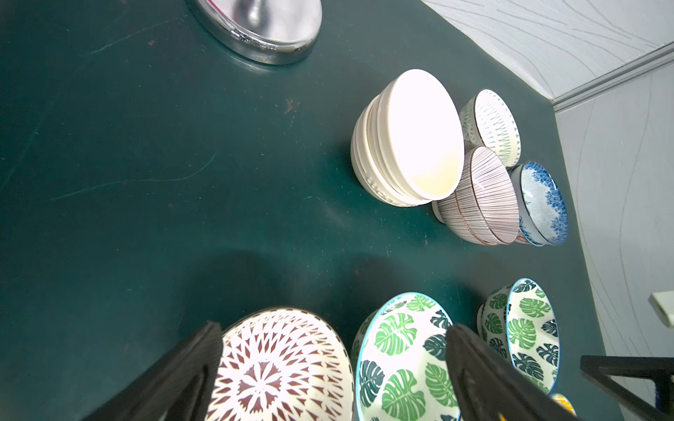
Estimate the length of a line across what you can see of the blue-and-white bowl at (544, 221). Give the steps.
Physical span ≈ 11.7 cm
Edges: (536, 162), (542, 245)
Span in pixels = √((542 - 536)² + (245 - 162)²) = 83 px
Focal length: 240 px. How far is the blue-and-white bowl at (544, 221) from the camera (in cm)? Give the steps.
Depth = focal length · physical span / span in pixels = 240 · 11.7 / 83 = 33.8 cm
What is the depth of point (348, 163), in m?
0.270
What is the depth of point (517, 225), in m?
0.292
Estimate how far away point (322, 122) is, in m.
0.264
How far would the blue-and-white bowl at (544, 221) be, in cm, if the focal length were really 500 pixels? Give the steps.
Depth = focal length · physical span / span in pixels = 500 · 11.7 / 83 = 70.5 cm
